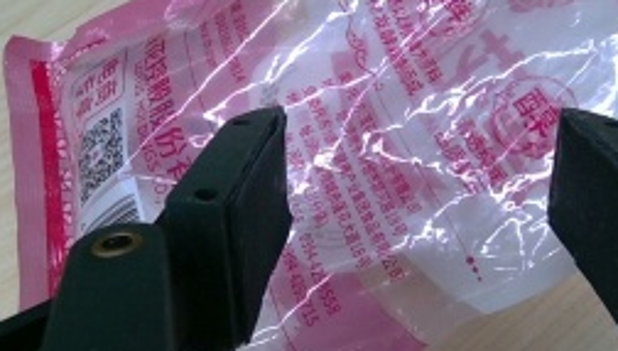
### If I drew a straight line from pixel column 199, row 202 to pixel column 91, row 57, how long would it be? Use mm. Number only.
136

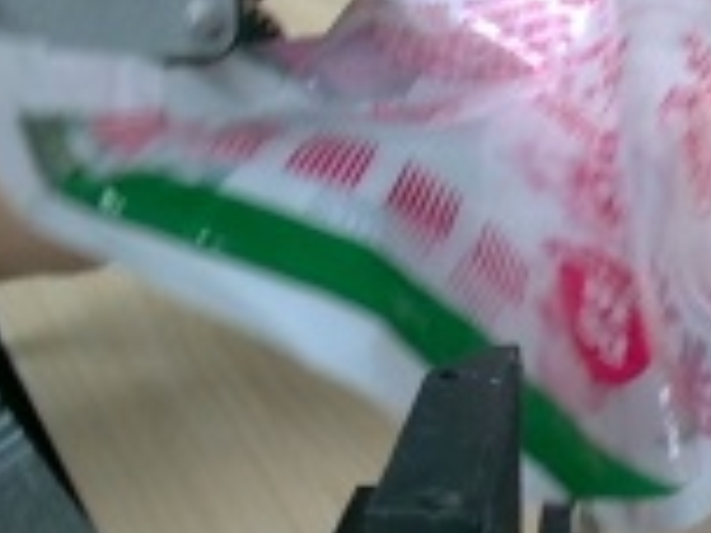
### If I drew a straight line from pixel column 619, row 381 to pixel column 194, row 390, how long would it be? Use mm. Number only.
248

